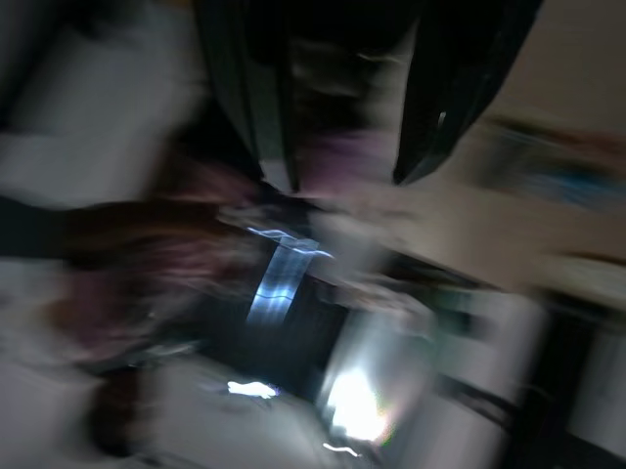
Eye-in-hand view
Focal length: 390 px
Out of the spot at [164, 205] and the spot at [418, 45], the one further from the camera is the spot at [164, 205].
Between the spot at [246, 84] and the spot at [108, 323], the one that comes first in depth is the spot at [246, 84].
The scene depth at the spot at [271, 141] is 0.080 m.
The depth of the spot at [61, 282] is 0.890 m.
The estimated depth of the spot at [457, 78] from the camera is 0.070 m.
